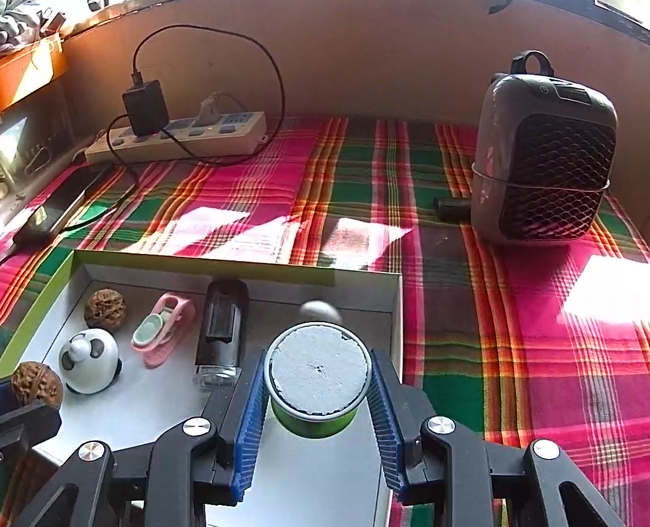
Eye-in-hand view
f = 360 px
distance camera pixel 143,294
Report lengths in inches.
Pixel 143,294 lies at roughly 9.2 in from the camera.
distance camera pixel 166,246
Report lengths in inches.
Pixel 166,246 lies at roughly 10.7 in from the camera.
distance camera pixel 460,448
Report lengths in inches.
Pixel 460,448 lies at roughly 2.7 in from the camera.
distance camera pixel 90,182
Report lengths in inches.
Pixel 90,182 lies at roughly 13.9 in from the camera.
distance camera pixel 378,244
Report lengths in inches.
Pixel 378,244 lies at roughly 10.4 in from the camera.
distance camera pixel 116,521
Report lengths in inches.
Pixel 116,521 lies at roughly 2.1 in from the camera.
